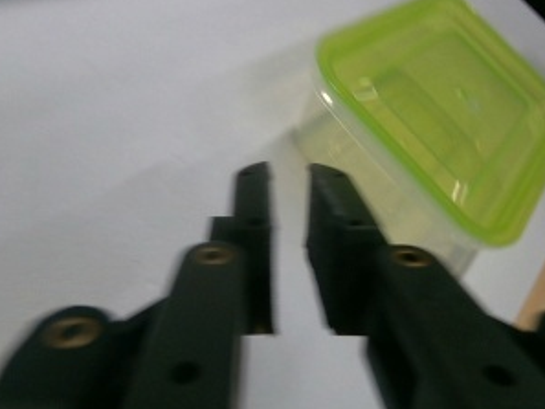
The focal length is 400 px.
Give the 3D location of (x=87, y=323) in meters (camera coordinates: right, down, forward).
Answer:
(-0.028, 0.018, 0.060)

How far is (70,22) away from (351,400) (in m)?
0.200

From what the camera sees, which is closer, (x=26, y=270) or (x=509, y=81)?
(x=26, y=270)

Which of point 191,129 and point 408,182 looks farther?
point 191,129

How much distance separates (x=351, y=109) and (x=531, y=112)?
141 millimetres

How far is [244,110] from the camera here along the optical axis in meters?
0.197

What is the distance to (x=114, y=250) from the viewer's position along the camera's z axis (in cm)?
13.9

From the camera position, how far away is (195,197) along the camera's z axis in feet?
0.533

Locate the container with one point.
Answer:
(452,105)

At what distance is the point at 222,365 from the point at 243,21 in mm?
219

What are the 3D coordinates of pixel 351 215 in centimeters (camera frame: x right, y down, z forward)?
(1.7, 0.2, 8.5)

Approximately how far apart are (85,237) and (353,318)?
9.9 cm

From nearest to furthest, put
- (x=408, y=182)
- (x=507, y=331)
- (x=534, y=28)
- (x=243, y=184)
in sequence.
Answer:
(x=507, y=331)
(x=243, y=184)
(x=408, y=182)
(x=534, y=28)

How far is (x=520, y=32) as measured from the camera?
1.315ft

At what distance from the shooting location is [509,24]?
0.397 meters

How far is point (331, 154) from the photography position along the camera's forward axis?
0.675 feet

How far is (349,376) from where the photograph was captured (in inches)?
6.03

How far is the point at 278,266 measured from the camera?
0.535 ft
